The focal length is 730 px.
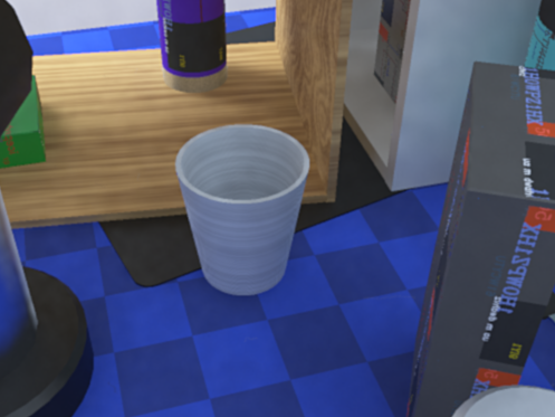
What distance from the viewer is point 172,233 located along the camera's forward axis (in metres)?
0.506

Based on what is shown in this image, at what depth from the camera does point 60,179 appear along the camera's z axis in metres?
0.539

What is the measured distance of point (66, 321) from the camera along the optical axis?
399 mm

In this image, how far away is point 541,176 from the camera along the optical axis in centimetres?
25.8

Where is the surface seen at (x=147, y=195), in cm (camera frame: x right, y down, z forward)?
(-9.4, -1.0, 52.7)

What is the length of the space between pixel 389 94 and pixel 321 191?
0.140 meters

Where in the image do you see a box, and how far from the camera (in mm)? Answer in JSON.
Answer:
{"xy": [493, 248], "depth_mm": 266}

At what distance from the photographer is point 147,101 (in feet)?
2.053

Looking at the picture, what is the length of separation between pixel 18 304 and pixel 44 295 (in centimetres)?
5.1

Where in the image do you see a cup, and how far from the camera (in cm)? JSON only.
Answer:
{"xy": [242, 228], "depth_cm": 41.4}

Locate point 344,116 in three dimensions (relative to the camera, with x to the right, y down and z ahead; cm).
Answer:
(5.7, -7.8, 62.3)

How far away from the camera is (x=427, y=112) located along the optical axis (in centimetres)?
50.8

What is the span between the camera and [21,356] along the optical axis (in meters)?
0.375

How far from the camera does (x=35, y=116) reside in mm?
551

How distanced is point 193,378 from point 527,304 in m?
0.205
